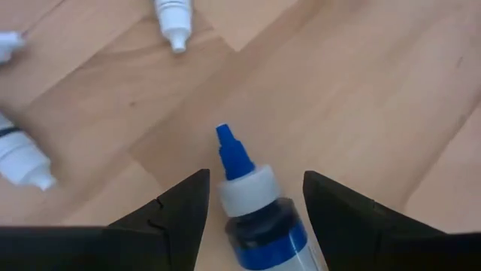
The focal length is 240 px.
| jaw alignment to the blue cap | left 1.0 cm, up 0.6 cm |
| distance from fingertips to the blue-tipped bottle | 2.1 cm |
